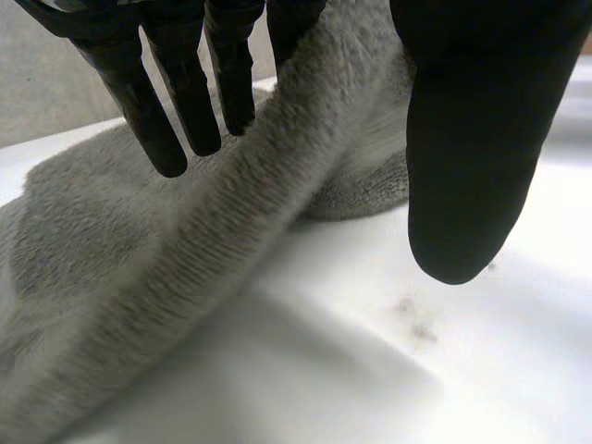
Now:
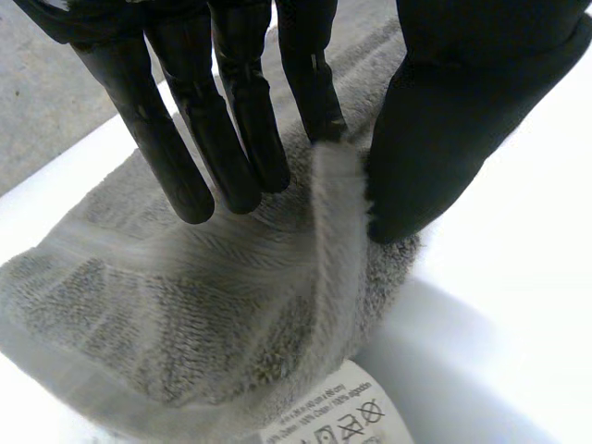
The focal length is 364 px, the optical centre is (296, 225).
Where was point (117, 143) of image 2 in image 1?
[8, 171]
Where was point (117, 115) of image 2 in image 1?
[30, 141]
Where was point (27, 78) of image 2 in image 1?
out of view
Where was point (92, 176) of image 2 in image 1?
out of view
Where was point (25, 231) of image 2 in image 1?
out of view
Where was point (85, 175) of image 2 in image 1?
out of view
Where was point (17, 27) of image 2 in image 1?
out of view
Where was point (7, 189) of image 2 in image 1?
out of view
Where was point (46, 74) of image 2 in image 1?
out of view
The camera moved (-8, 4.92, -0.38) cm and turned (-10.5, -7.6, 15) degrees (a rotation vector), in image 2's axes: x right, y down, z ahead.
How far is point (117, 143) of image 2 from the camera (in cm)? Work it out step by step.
In image 1: (8, 171)
Lens distortion: small
With the camera's turn undone = (8, 171) rotated by (10.5, 7.6, -15) degrees = (61, 176)
Shift in x = 61 − 117 = -56 px
Pixels from centre = 61 − 296 = -235 px
Depth = (focal length × move right − pixels from centre × move ahead) / shift = (364 × (-8) − (-235) × (-0.38)) / (-56) = (-2912 − 89.3) / (-56) = -3001.3 / (-56) = 53.6 cm
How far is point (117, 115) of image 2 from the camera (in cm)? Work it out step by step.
In image 1: (30, 141)
Lens distortion: small
With the camera's turn undone = (30, 141) rotated by (10.5, 7.6, -15) degrees = (69, 143)
Shift in x = 69 − 117 = -48 px
Pixels from centre = 69 − 296 = -227 px
Depth = (focal length × move right − pixels from centre × move ahead) / shift = (364 × (-8) − (-227) × (-0.38)) / (-48) = (-2912 − 86.26) / (-48) = -2998.26 / (-48) = 62.5 cm
